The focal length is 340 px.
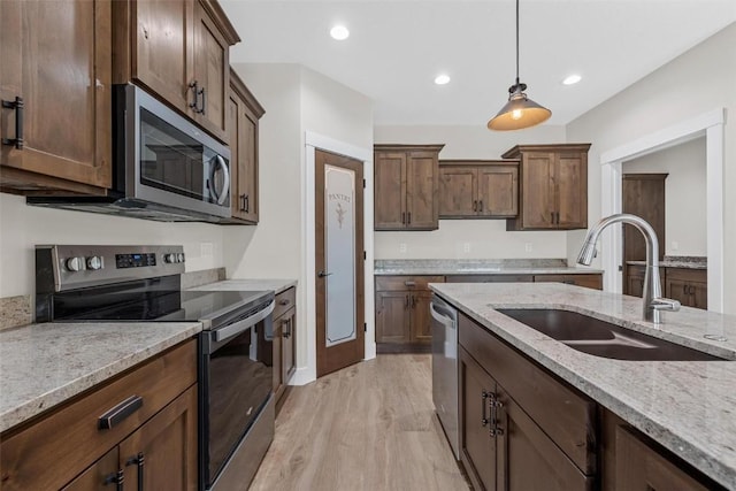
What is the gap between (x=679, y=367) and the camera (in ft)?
2.45

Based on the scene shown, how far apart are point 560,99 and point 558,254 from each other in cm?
194

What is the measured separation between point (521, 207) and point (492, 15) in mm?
2354

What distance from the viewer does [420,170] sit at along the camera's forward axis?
4016 millimetres

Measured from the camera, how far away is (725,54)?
8.34 feet

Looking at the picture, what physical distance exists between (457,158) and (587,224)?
5.88ft

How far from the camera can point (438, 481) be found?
176 cm

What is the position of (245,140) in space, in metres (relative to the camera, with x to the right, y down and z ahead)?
(-0.94, -0.80, 2.63)

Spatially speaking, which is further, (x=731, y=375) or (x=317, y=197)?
(x=317, y=197)

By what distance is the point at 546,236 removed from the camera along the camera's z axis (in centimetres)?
455

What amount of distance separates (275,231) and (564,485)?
2.62 m

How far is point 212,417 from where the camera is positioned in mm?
1264

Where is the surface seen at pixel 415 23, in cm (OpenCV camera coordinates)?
(35, -165, 254)

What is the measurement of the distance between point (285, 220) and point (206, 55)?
1487 millimetres

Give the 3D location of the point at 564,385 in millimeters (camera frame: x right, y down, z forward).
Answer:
(476, 341, 829)

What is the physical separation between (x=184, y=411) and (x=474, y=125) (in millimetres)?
4532

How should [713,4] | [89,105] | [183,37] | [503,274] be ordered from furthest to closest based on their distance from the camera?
[503,274] > [713,4] > [183,37] > [89,105]

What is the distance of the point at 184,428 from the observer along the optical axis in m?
1.12

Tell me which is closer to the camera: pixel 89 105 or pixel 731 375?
pixel 731 375

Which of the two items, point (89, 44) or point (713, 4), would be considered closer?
point (89, 44)

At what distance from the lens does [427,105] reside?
3951mm

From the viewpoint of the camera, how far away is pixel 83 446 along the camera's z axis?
713 millimetres

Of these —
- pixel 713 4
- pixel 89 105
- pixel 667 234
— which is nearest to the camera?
pixel 89 105
